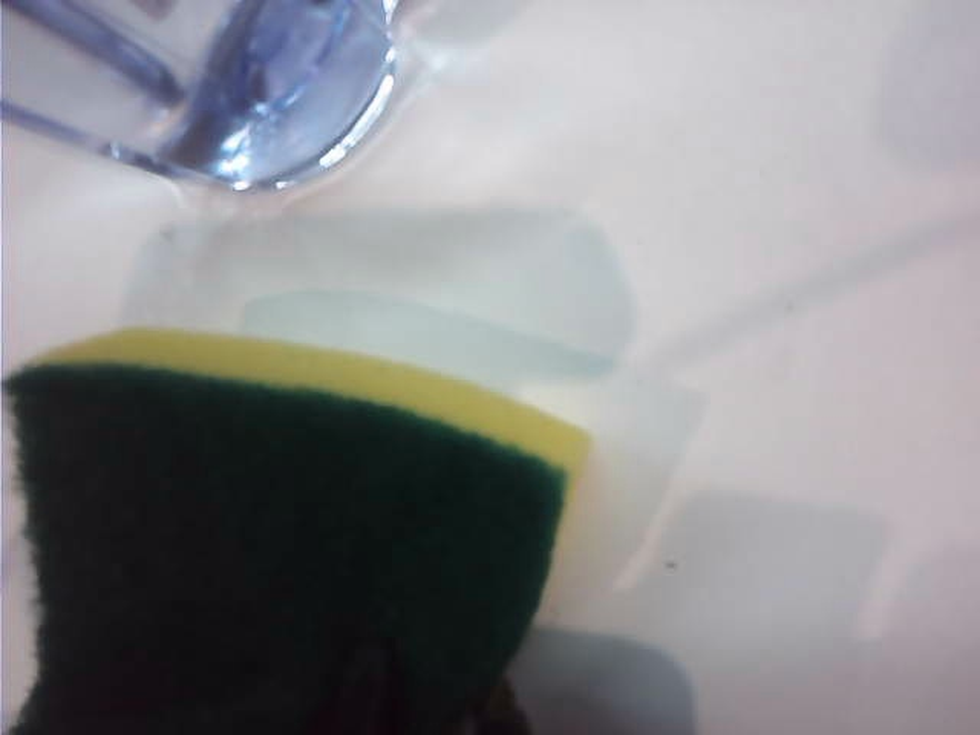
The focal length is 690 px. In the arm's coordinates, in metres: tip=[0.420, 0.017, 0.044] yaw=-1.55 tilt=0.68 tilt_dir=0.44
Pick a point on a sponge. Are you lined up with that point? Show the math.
Sponge: pixel (253, 509)
Spot straight below the gripper: (450, 624)
Gap right in the image ≈ -0.034 m
Gap up in the image ≈ 0.015 m
Image right, in the arm's axes = (cos(yaw), sin(yaw)) = (cos(-1.55), sin(-1.55)) = (0.021, -1.000)
Image up, in the arm's axes = (-sin(yaw), cos(yaw)) = (1.000, 0.021)
Move = gap right × image right + gap up × image up = -0.034 × (0.021, -1.000) + 0.015 × (1.000, 0.021) = (0.014, 0.034) m
New position = tip + move = (0.420, 0.017) + (0.014, 0.034) = (0.434, 0.051) m
Distance to move = √(0.014² + 0.034²) = 0.037 m
Lined up (within 0.02 m)? 0.037 ≥ 0.02, so no
